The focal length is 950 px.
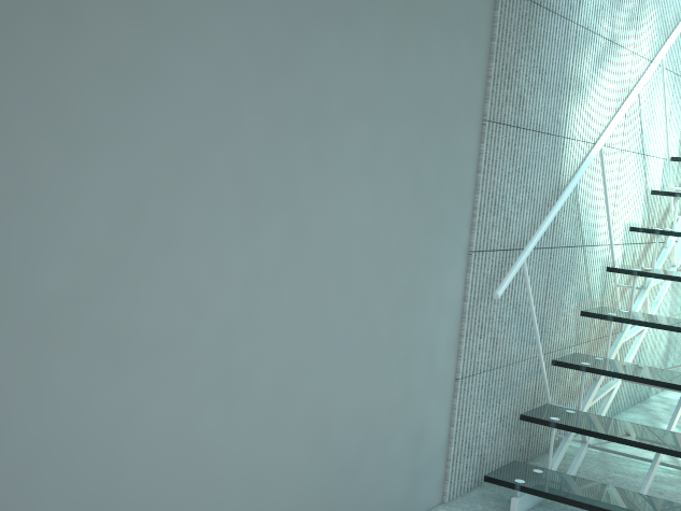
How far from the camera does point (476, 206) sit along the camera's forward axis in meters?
2.93

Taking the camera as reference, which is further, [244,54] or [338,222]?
[338,222]

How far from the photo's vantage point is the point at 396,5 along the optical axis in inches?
95.7

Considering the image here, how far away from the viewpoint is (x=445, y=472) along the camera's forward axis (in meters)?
3.01

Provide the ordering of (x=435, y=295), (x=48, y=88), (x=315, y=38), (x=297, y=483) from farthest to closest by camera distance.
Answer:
(x=435, y=295) > (x=297, y=483) > (x=315, y=38) > (x=48, y=88)

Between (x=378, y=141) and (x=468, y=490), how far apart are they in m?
1.32

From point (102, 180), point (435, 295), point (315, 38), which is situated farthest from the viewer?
point (435, 295)

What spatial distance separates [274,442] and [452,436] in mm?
920

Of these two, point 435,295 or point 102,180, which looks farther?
point 435,295

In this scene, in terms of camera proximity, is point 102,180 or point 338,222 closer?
point 102,180

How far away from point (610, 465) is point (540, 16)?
1.69 m

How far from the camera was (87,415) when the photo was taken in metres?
1.75

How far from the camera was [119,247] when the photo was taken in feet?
5.79

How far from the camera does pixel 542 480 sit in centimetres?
298

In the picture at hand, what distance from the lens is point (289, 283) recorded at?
2.21m

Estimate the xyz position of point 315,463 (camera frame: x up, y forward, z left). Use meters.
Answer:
(-0.52, 2.39, 0.06)

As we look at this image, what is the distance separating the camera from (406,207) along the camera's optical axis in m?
2.60

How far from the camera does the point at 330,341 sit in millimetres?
2379

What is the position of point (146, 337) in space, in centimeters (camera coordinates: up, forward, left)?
(-16, 185, 37)

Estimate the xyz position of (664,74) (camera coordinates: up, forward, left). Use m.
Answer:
(0.77, 4.02, -1.38)

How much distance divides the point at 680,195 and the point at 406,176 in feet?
6.20

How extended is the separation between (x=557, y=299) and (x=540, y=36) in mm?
1009

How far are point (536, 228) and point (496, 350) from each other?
0.47 m
